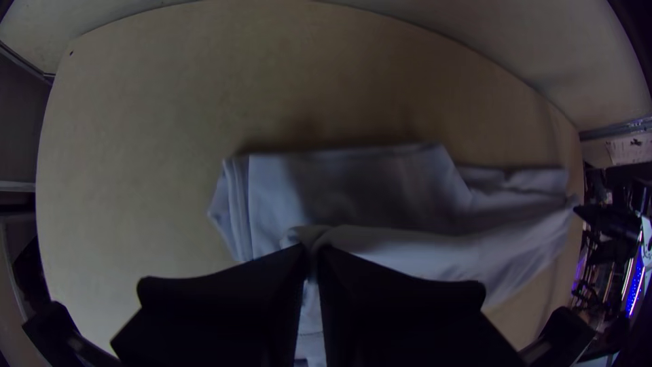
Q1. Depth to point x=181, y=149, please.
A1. 0.163 m.

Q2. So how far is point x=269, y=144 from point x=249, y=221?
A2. 0.061 m.

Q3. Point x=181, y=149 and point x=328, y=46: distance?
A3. 0.159 m.

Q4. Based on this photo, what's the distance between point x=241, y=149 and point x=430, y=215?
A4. 0.171 m.

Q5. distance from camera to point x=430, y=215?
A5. 0.192 m.

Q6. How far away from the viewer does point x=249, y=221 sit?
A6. 0.155 m.

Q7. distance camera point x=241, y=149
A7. 0.172 m.

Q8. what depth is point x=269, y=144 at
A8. 0.177 m.

